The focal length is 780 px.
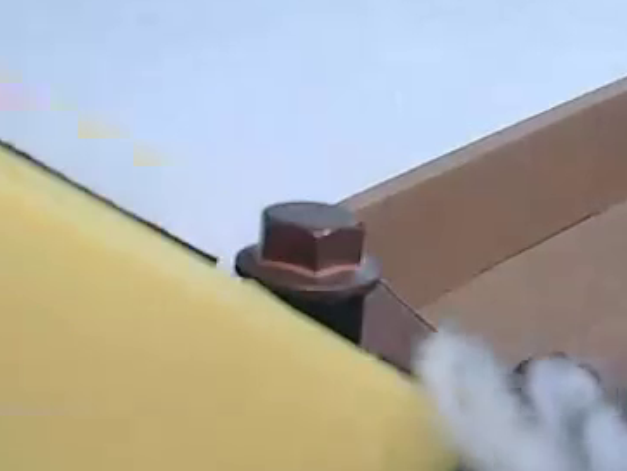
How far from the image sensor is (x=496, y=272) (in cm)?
23.5

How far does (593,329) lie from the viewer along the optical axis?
0.212 metres

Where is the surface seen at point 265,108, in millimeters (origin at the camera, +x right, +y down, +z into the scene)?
(-19, -52, 320)

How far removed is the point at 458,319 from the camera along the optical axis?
8.65 inches

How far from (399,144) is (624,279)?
96 mm

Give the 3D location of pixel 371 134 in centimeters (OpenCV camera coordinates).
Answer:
(2.2, -3.8, 29.5)

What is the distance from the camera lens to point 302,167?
0.914 ft

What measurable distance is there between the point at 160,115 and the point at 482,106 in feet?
0.429

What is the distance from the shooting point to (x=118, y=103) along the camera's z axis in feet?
1.108

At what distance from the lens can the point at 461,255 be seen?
0.745 ft

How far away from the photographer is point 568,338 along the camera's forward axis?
21.0 cm

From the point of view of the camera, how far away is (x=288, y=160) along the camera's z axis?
28.3 cm

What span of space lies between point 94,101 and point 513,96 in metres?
0.178

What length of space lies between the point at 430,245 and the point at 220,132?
0.391ft

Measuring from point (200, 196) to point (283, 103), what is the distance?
7.2cm

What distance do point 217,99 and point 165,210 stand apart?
85 millimetres

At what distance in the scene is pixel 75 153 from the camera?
0.994ft

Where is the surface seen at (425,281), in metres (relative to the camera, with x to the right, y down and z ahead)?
(0.032, 0.013, 0.223)
